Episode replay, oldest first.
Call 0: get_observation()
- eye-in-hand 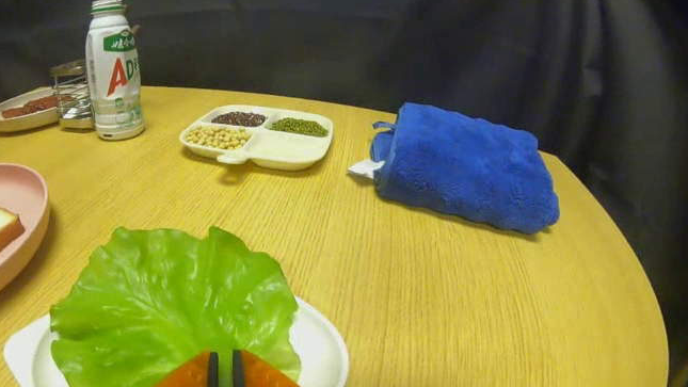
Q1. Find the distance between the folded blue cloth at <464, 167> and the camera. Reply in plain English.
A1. I'd estimate 33.4 centimetres.

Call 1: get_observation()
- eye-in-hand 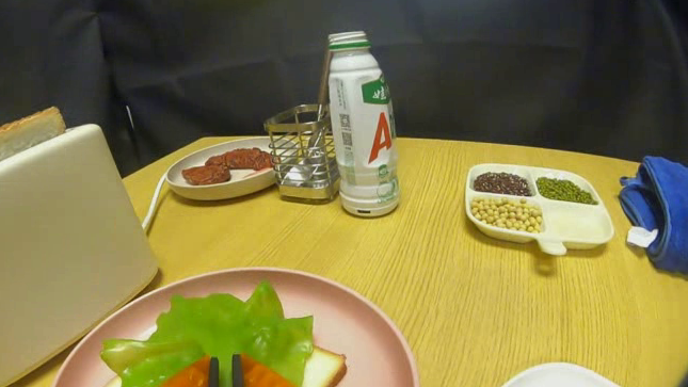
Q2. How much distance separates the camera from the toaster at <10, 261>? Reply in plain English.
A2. Somewhere near 14.0 centimetres.

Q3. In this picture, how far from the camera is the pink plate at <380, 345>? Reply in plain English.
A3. 18.6 centimetres from the camera.

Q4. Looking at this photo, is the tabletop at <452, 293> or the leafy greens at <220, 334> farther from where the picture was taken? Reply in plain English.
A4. The tabletop is further.

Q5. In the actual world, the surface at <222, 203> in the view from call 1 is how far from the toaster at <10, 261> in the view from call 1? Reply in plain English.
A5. About 30.1 centimetres.

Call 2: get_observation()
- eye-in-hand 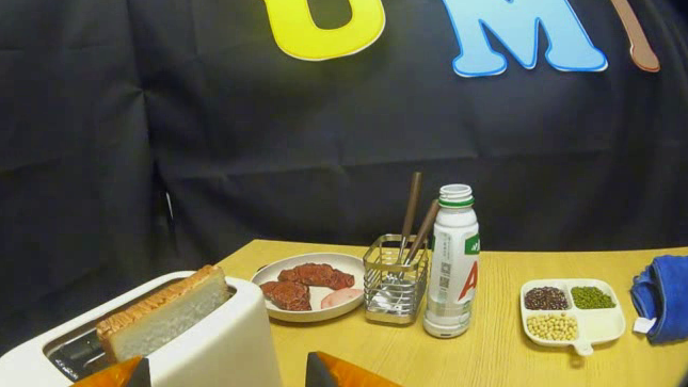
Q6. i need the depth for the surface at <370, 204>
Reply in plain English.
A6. Estimated at 77.3 centimetres.

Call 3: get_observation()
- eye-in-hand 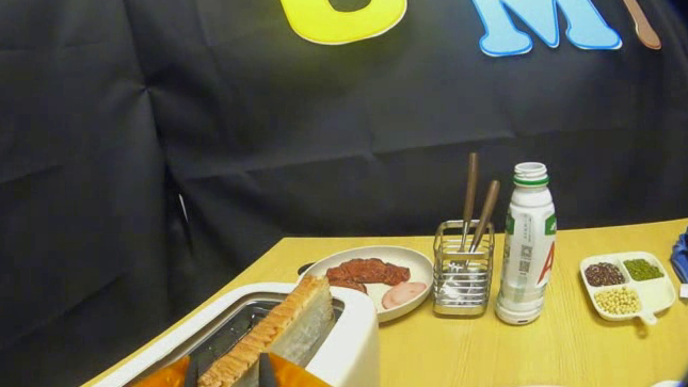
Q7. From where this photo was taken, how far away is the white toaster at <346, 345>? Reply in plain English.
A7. I'd estimate 16.7 centimetres.

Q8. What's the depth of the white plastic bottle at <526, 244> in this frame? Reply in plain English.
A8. It's about 33.5 centimetres away.

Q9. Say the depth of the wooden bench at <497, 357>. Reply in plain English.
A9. 32.2 centimetres or so.

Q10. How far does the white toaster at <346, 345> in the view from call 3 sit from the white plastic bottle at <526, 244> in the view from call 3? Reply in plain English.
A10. Roughly 26.0 centimetres.

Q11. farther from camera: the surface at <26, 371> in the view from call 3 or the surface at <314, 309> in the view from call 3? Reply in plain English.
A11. The surface at <26, 371> in the view from call 3 is farther.

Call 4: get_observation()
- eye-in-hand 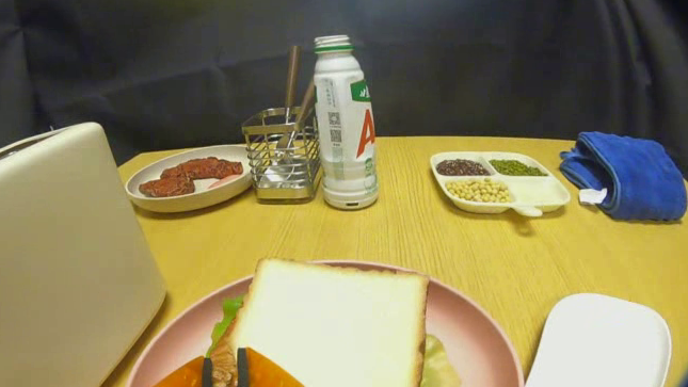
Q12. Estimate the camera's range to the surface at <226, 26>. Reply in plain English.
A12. Around 62.7 centimetres.

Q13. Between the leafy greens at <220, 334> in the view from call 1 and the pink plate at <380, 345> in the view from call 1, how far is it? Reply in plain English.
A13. Just about 9.4 centimetres.

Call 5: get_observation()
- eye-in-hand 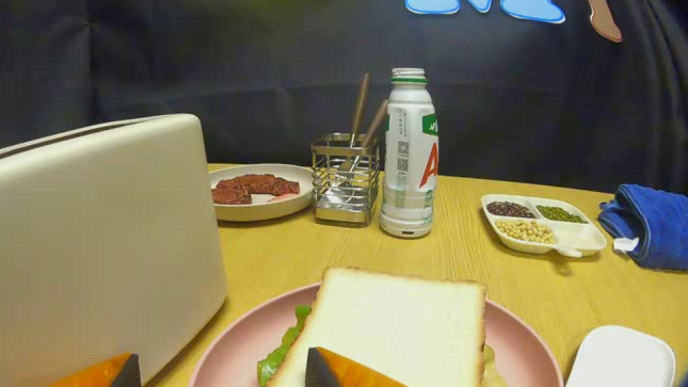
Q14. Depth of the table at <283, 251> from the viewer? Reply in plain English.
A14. I'd estimate 36.5 centimetres.

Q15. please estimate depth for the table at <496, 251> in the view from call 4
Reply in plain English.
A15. Around 30.7 centimetres.

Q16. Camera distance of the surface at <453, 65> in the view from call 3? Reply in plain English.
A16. The depth is 64.8 centimetres.

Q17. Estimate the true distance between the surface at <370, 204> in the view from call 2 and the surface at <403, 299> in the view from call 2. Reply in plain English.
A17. They're about 35.7 centimetres apart.

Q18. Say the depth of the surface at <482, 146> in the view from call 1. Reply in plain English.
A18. Roughly 53.9 centimetres.

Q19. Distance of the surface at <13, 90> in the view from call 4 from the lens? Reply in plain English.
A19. Roughly 57.3 centimetres.

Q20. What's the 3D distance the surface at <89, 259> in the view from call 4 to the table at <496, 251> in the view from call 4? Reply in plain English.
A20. Close to 32.8 centimetres.

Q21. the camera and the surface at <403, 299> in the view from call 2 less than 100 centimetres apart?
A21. yes

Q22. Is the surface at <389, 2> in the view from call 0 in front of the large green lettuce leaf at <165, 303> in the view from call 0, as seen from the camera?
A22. no

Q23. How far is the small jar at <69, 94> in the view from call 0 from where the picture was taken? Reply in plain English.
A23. 35.8 centimetres or so.

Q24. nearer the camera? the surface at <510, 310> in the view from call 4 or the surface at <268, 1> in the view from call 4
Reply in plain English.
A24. Pretty sure it's the surface at <510, 310> in the view from call 4.

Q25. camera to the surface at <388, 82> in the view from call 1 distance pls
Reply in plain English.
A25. It's about 64.1 centimetres away.

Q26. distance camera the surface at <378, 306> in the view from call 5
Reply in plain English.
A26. 18.9 centimetres or so.

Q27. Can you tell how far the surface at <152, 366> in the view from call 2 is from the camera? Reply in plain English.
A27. That's 15.1 centimetres.

